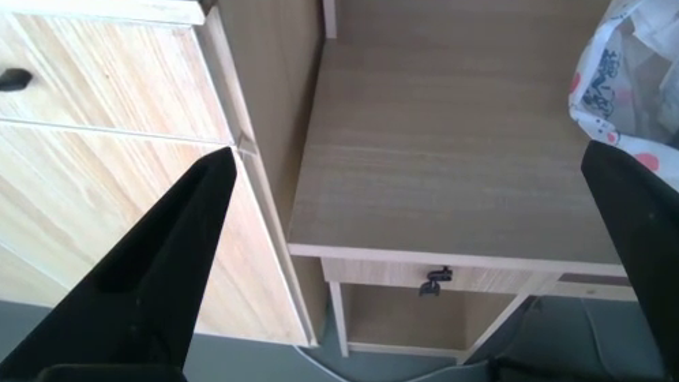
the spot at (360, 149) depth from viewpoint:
21.2 inches.
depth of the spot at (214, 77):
13.3 inches.
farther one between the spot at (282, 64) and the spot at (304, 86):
The spot at (304, 86).
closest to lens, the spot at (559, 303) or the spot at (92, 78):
The spot at (92, 78).
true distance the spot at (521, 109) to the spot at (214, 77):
15.8 inches.
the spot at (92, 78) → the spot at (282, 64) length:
7.2 inches.
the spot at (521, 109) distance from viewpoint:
22.4 inches.
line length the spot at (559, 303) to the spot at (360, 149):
34.4 inches.
